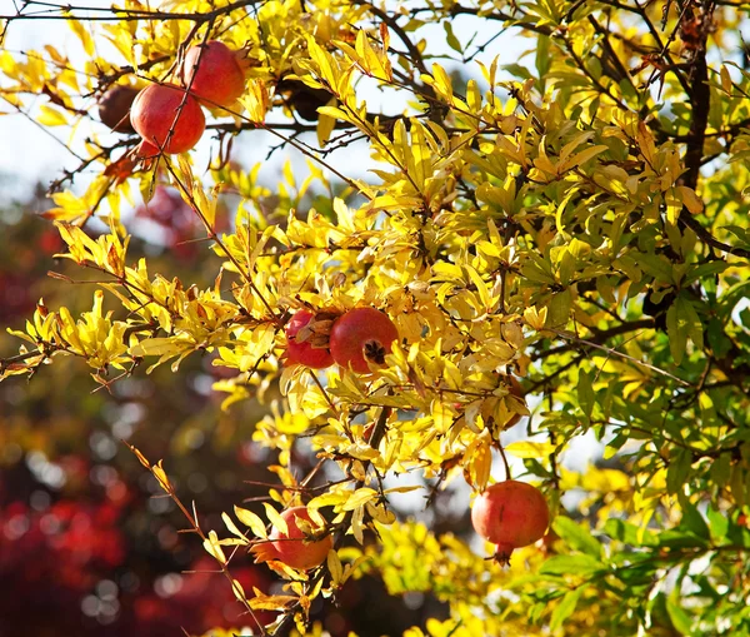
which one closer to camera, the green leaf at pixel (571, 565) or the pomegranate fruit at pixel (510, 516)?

Closer: the pomegranate fruit

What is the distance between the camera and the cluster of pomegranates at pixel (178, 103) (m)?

Looks like 1.22m.

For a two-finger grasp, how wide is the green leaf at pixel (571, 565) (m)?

Around 0.02m across.

